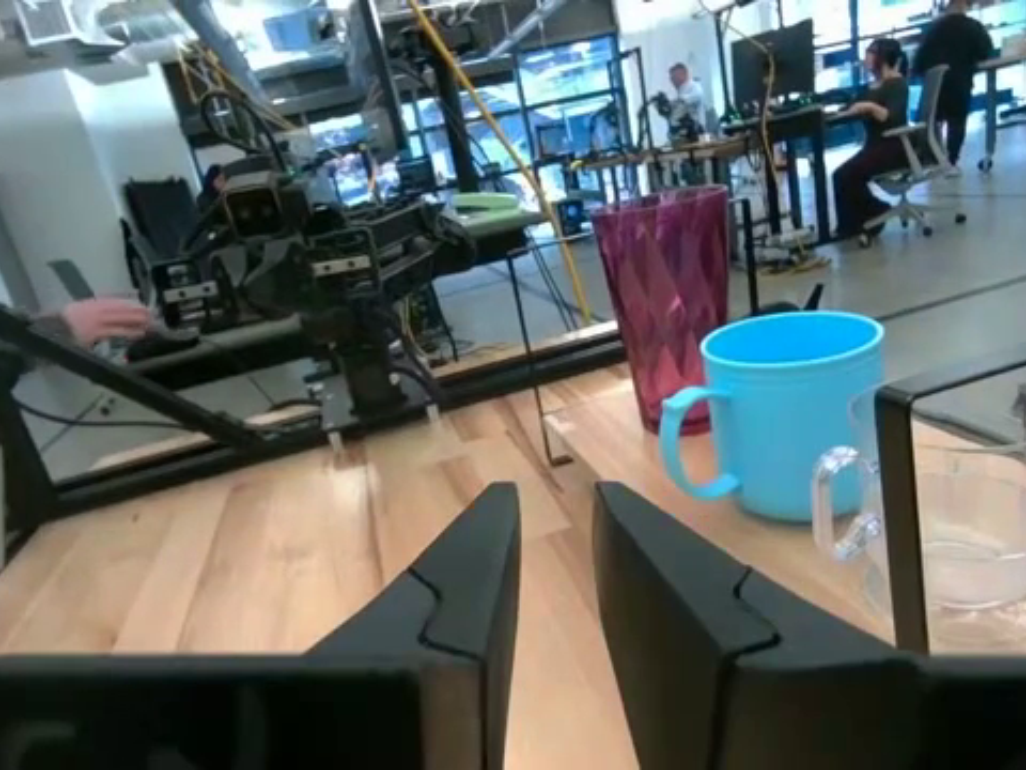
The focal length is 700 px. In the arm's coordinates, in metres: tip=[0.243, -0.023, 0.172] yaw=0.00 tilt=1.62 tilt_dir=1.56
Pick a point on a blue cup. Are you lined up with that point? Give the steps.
Blue cup: pixel (772, 418)
Where the gripper would land if lowered straight down: below the picture
Error right in the picture ≈ 0.107 m
Error up in the picture ≈ 0.214 m
Picture right, in the arm's axes = (cos(yaw), sin(yaw)) = (cos(0.00), sin(0.00)) = (1.000, 0.000)
Picture up, in the arm's axes = (-sin(yaw), cos(yaw)) = (0.000, 1.000)
Move = error right × picture right + error up × picture up = 0.107 × (1.000, 0.000) + 0.214 × (0.000, 1.000) = (0.107, 0.214) m
Target = tip + move = (0.243, -0.023) + (0.107, 0.214) = (0.350, 0.191) m
Distance to move = √(0.107² + 0.214²) = 0.239 m
Lined up (within 0.02 m)? 0.239 ≥ 0.02, so no
